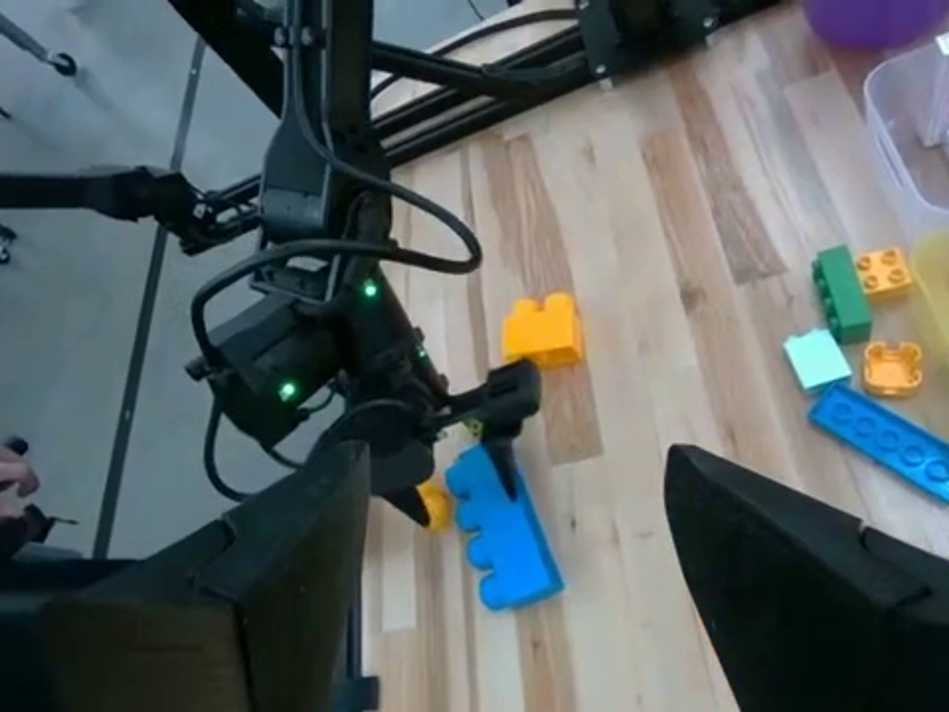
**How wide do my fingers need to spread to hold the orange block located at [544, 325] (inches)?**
approx. 2.7 inches

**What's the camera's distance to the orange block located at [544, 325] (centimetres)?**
approx. 55.5 centimetres

